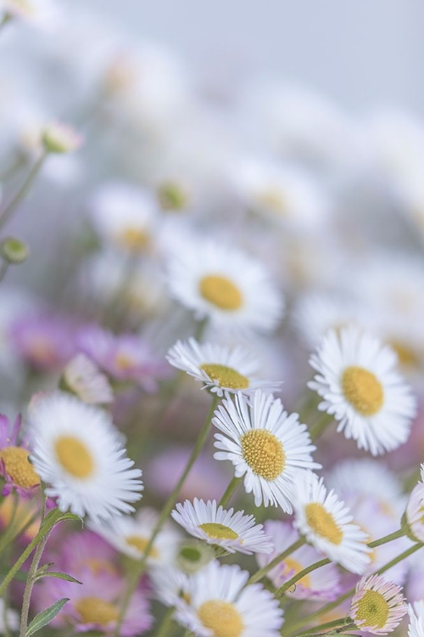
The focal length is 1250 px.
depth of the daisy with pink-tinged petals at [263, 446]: 18.8 centimetres.
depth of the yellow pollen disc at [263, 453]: 18.7 centimetres.
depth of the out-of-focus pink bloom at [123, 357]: 24.2 centimetres.
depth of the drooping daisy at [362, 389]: 22.2 centimetres.
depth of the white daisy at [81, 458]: 19.7 centimetres.
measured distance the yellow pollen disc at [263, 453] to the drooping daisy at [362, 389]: 4.0 centimetres.
